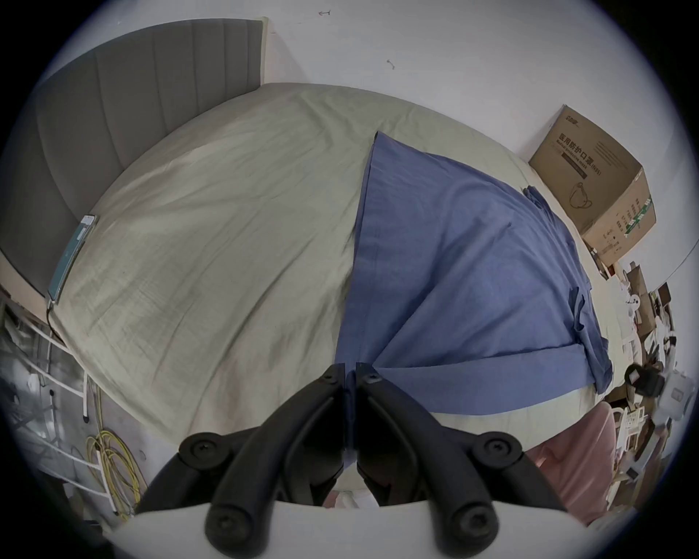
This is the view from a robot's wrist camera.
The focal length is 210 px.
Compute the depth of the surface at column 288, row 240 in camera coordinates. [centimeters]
19.2 cm
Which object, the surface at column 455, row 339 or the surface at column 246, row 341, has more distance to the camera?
the surface at column 455, row 339
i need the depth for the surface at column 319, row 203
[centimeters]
22.4 cm
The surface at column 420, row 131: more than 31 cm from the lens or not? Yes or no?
yes
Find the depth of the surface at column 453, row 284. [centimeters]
18.9 cm
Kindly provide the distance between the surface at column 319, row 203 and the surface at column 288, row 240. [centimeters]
6.4 cm
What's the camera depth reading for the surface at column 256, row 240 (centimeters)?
18.5 cm
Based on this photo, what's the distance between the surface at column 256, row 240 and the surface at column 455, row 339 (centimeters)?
20.6 cm
